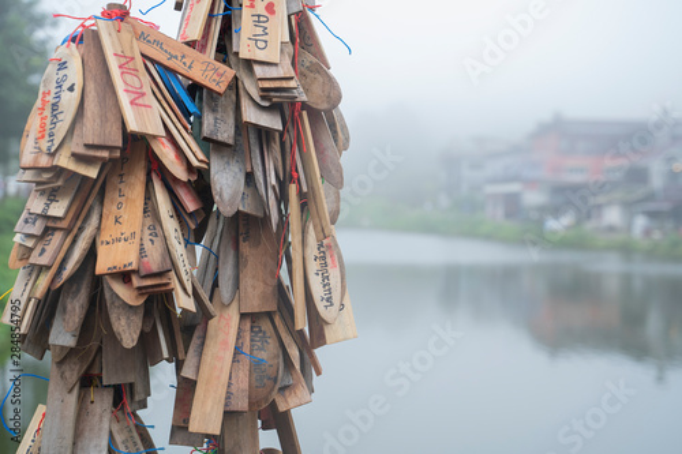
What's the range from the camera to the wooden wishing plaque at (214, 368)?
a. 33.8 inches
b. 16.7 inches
a. 33.8 inches
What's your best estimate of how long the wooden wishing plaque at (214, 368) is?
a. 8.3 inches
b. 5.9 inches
b. 5.9 inches
